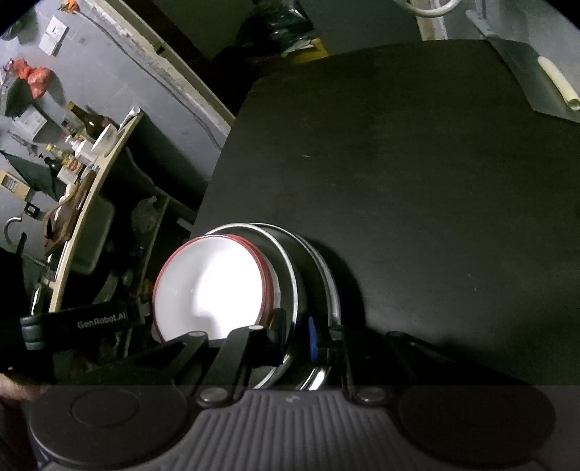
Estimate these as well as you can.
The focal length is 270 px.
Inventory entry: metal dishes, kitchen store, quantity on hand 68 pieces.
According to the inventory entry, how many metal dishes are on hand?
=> The entry lists 68 pieces on hand.
Are the camera and the point at (210, 286) less than 5 inches apart?
=> no
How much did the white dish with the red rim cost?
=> The photo doesn't show what the dish cost, so I can't tell.
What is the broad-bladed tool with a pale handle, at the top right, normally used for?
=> Chopping food
How far does the camera sit from the spot at (446, 345)?
=> approximately 6.2 inches
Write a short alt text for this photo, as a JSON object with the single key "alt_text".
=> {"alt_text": "A black gripper by a nested stack of round dishes on a dark tabletop, with a cluttered shelf in the background"}
So how far away from us is the steel dish at (292, 290) in this picture?
=> approximately 5.7 inches
